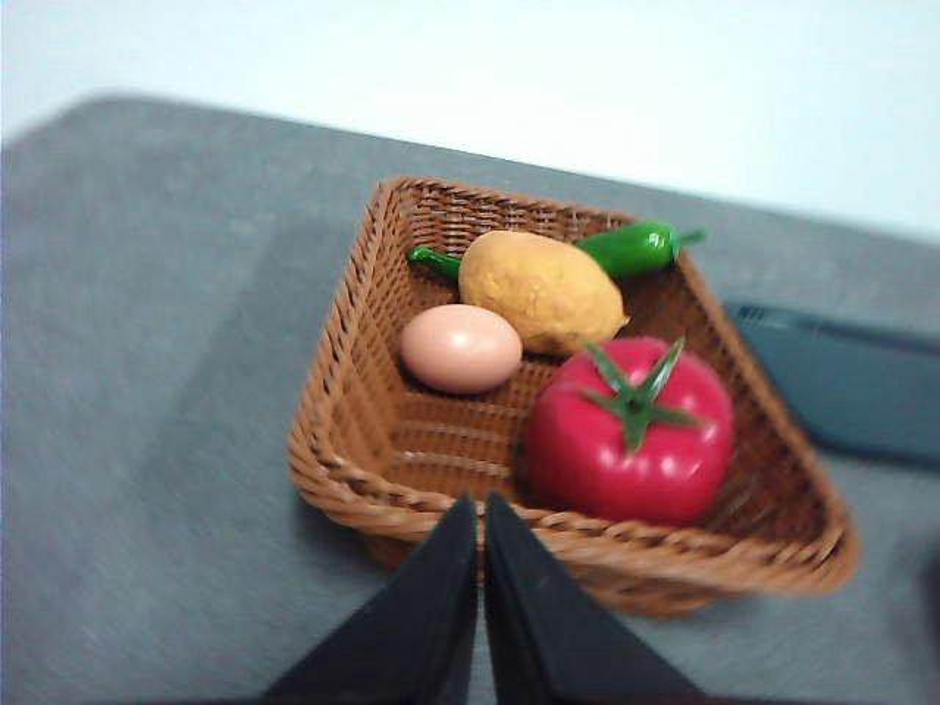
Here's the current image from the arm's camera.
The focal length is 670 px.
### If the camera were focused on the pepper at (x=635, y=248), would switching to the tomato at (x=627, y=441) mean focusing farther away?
no

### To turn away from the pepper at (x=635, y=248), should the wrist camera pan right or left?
left

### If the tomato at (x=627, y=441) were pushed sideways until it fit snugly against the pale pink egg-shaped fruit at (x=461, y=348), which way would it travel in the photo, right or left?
left

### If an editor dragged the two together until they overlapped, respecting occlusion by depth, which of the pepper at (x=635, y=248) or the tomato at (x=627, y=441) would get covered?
the pepper

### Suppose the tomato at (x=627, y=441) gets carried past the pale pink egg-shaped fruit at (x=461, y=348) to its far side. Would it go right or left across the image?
left

